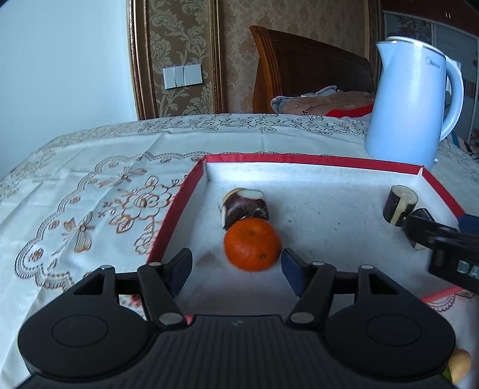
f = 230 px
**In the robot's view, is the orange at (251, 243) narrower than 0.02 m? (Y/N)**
N

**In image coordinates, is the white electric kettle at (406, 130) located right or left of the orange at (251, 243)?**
right

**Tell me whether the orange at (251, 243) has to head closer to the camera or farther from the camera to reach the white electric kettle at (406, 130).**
farther

